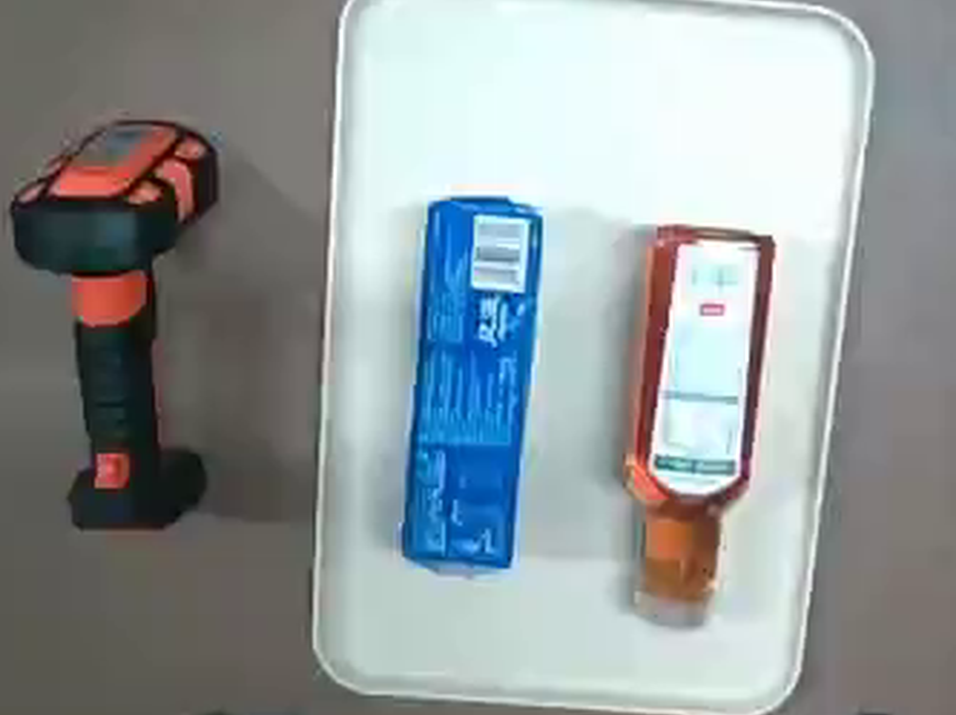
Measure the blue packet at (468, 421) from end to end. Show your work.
Actual size ~ 17.9 cm
Endpoints: (456, 570), (487, 198)
Size in pixels = sqrt((487 - 456)**2 + (570 - 198)**2) = 373 px
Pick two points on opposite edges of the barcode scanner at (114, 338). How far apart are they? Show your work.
Actual size ~ 19.2 cm
Endpoints: (114, 124), (114, 526)
Size in pixels = 526 - 124 = 402 px
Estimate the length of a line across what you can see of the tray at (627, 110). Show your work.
Actual size ~ 26.8 cm
Endpoints: (325, 326), (838, 361)
Size in pixels = sqrt((838 - 325)**2 + (361 - 326)**2) = 514 px
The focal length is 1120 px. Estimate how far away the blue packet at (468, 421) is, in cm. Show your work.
Depth = focal length * actual size / size in pixels = 1120 * 17.9 / 373 = 53.7 cm
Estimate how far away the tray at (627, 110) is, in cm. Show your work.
Depth = focal length * actual size / size in pixels = 1120 * 26.8 / 514 = 58.4 cm
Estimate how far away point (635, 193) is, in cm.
56.7
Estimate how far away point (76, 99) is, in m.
0.555
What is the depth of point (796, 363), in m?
0.583
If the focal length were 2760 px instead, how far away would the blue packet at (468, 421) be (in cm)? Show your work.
Depth = focal length * actual size / size in pixels = 2760 * 17.9 / 373 = 132.5 cm
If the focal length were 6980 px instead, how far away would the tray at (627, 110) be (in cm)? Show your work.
Depth = focal length * actual size / size in pixels = 6980 * 26.8 / 514 = 363.9 cm
